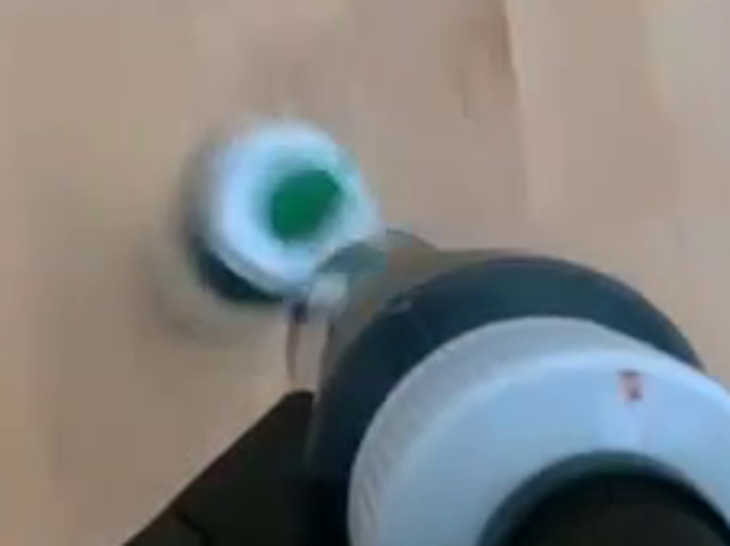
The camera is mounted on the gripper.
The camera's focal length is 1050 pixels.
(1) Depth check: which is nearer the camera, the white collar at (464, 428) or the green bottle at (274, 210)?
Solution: That would be the white collar.
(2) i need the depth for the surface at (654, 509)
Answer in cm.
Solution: Somewhere near 6.4 centimeters.
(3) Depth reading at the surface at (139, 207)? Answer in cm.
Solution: Somewhere near 26.2 centimeters.
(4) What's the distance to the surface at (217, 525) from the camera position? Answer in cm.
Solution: 7.1 centimeters, roughly.
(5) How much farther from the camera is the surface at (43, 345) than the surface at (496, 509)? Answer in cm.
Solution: Around 18.5 centimeters, I think.
